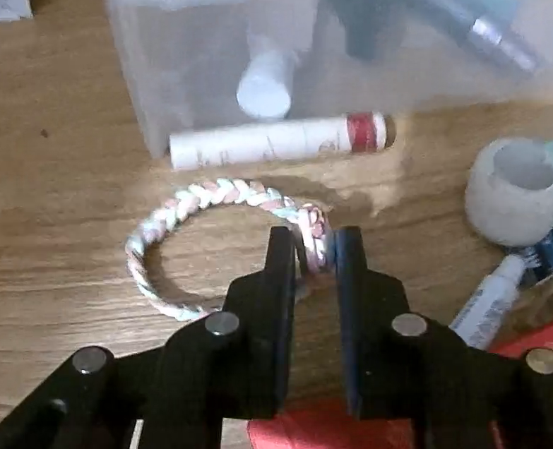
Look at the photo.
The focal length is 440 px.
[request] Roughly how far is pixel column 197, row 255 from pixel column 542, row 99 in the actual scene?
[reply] 19.2 centimetres
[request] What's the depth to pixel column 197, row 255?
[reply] 15.4 centimetres
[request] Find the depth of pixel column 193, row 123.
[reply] 15.8 centimetres
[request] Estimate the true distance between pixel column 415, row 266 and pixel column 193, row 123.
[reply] 9.8 centimetres
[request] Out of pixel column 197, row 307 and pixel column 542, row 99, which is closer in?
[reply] pixel column 197, row 307
